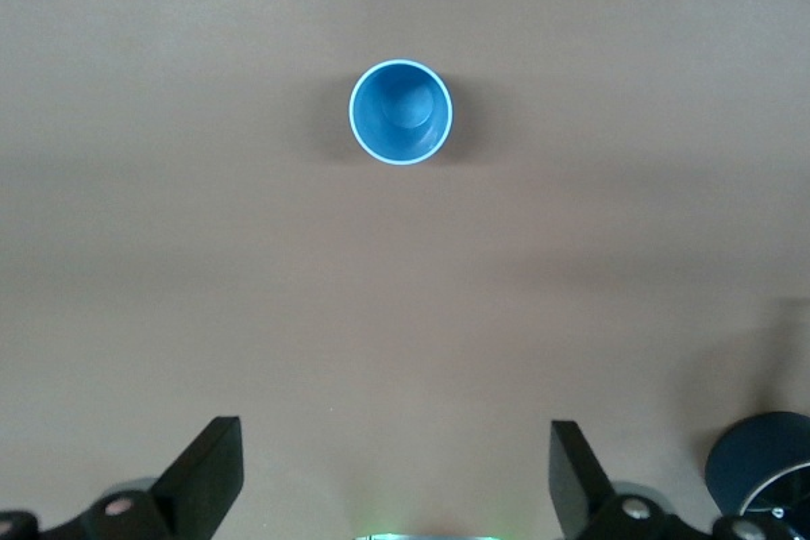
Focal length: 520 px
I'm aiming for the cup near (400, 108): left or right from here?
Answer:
Left.
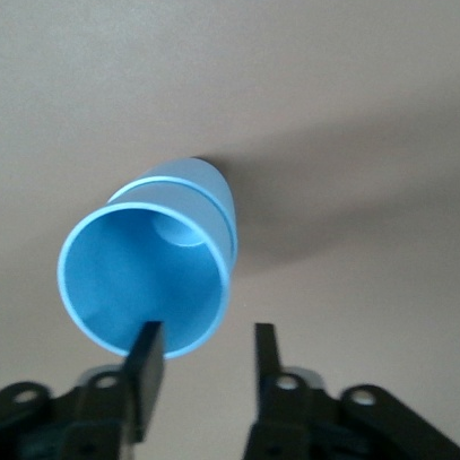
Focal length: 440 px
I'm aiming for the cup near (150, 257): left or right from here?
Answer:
Left.
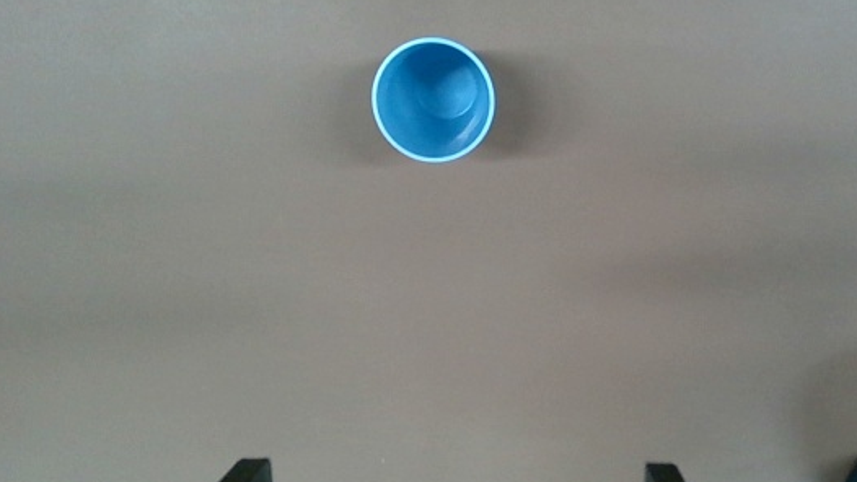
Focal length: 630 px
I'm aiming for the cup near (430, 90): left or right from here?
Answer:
Left.
